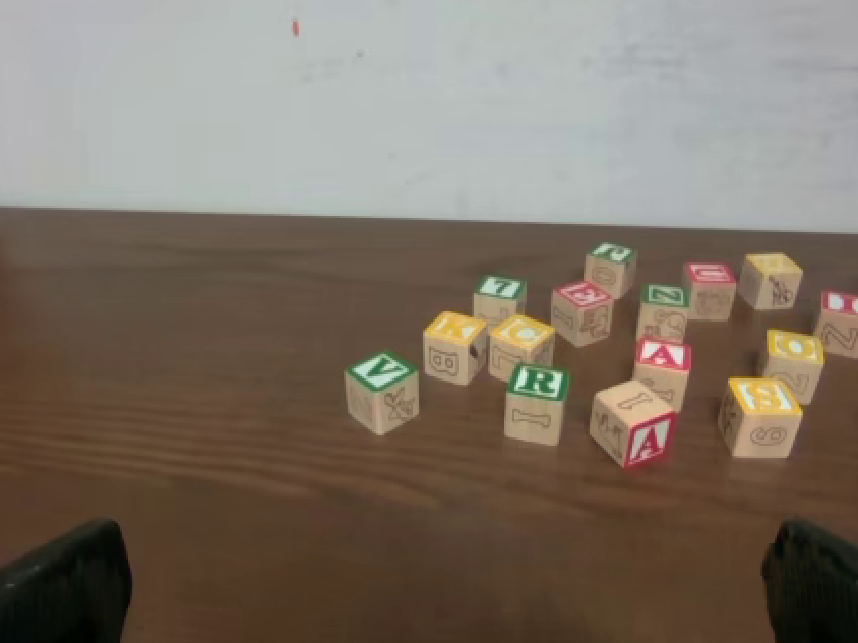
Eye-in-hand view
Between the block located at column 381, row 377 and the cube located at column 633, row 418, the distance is 13 centimetres.
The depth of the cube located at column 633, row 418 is 33 centimetres.
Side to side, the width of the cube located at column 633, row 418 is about 5 centimetres.
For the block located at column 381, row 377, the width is 4 centimetres.
